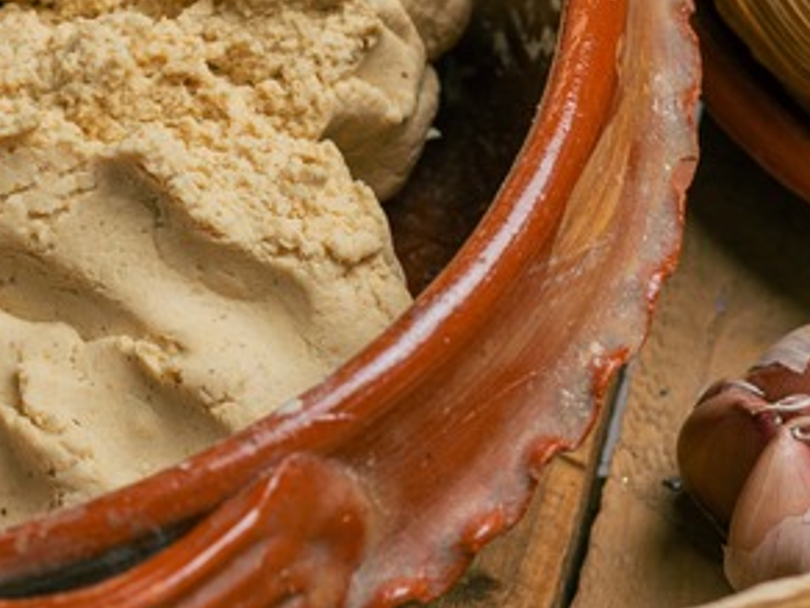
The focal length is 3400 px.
**Question:** How far into the scene is the garlic clove at (x=783, y=517), counting from the camera (mm)?
**Answer:** ~519 mm.

